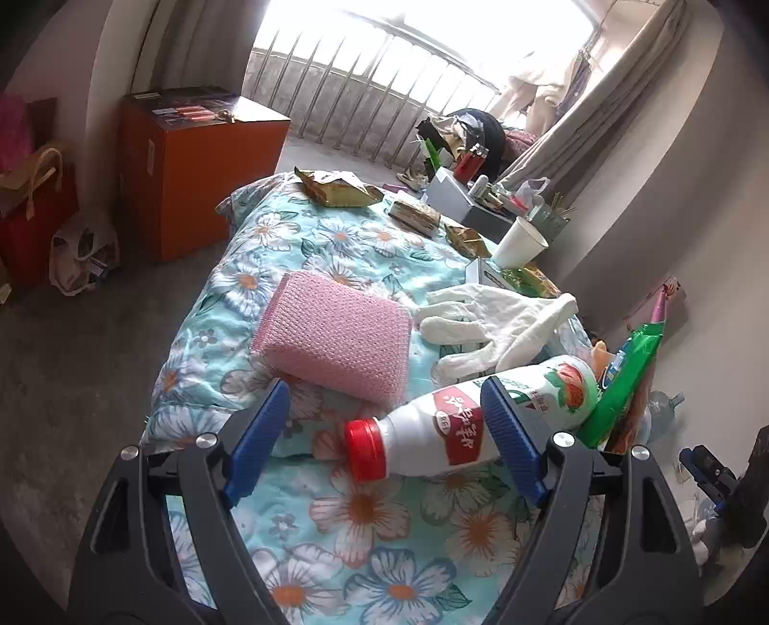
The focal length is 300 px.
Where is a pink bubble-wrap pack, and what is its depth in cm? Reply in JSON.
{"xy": [336, 336], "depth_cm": 19.1}
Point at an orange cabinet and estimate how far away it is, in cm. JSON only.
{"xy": [202, 168], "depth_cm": 62.2}
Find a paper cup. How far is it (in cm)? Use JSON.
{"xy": [518, 243], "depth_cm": 44.1}
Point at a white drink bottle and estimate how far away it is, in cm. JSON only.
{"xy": [432, 432], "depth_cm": 15.7}
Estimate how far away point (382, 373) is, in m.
0.191
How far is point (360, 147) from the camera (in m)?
2.053
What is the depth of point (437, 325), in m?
0.265
